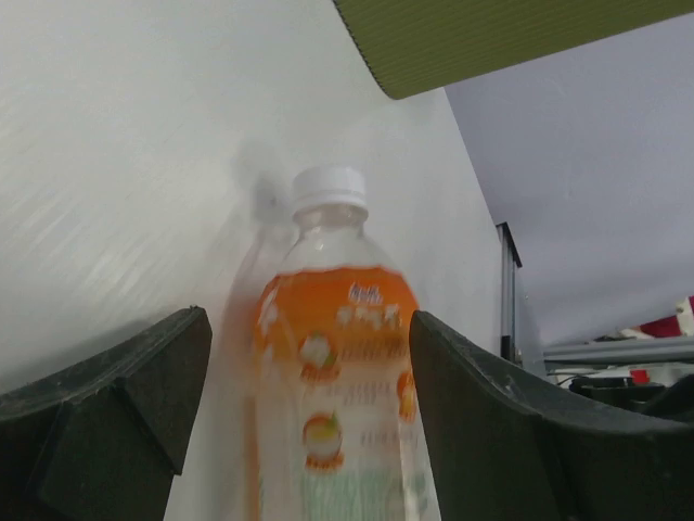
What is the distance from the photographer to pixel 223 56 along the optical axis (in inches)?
7.93

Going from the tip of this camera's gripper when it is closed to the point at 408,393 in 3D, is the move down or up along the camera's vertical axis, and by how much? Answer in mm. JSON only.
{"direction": "down", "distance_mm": 25}

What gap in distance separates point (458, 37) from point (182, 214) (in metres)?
0.260

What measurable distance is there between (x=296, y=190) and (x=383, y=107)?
0.669 ft

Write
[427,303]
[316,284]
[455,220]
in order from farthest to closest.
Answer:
1. [455,220]
2. [427,303]
3. [316,284]

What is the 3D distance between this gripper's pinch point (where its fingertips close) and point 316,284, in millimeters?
13

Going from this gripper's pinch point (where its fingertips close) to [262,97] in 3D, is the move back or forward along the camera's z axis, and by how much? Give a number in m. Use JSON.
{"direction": "forward", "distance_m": 0.073}

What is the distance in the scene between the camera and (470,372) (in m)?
0.092

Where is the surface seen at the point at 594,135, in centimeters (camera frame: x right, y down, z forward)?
(32.2, -16.3, 62.8)

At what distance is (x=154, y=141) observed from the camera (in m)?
0.158

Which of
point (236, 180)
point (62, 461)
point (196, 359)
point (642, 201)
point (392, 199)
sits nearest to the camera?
point (62, 461)

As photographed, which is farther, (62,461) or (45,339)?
(45,339)

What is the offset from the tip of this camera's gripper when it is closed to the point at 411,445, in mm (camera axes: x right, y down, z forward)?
(33, 41, 1)

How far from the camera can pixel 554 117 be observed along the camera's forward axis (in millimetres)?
617

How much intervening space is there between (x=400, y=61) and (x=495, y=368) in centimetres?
31.1

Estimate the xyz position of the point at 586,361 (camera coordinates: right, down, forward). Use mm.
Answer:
(428, 182, 861)

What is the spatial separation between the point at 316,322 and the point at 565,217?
0.680 metres

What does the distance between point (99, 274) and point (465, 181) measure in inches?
19.54

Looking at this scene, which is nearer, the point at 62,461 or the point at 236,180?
the point at 62,461

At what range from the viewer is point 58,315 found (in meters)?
0.119

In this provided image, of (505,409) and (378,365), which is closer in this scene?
(505,409)

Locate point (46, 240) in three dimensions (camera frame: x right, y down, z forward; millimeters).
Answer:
(-79, -5, 119)

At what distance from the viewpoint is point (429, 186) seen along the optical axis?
0.438m

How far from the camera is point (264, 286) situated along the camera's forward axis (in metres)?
0.197

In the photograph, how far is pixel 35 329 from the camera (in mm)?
113

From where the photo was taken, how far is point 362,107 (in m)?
0.330

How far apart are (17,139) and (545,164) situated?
66.7 cm
